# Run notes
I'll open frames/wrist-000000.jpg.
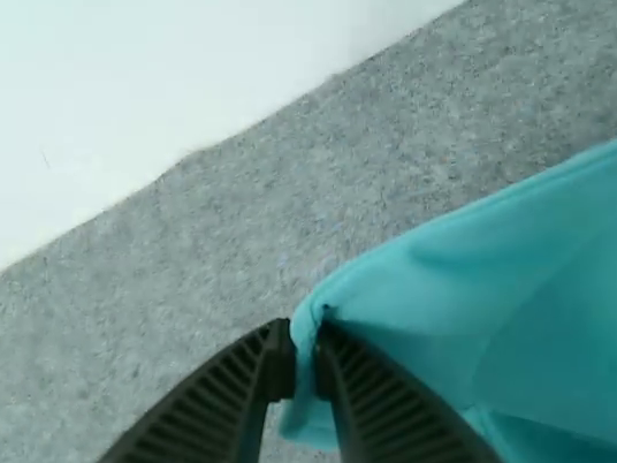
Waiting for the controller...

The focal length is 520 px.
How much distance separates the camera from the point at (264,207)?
It's roughly 30.5 centimeters from the lens.
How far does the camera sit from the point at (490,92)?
I'd estimate 27.2 centimeters.
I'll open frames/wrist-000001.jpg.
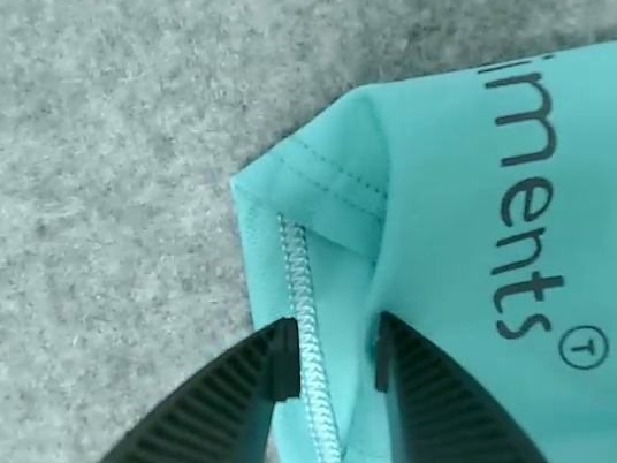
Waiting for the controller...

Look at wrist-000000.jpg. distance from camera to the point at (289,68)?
The depth is 32.3 centimeters.
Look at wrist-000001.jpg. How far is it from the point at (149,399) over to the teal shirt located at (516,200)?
Just about 11.4 centimeters.
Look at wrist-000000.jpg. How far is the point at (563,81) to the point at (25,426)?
About 35.3 centimeters.
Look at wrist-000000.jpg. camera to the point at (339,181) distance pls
It's 29.0 centimeters away.
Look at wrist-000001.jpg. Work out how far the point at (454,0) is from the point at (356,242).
Close to 6.5 centimeters.
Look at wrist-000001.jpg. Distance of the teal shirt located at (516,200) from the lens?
I'd say 12.1 centimeters.
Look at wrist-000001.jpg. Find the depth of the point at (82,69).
14.4 centimeters from the camera.
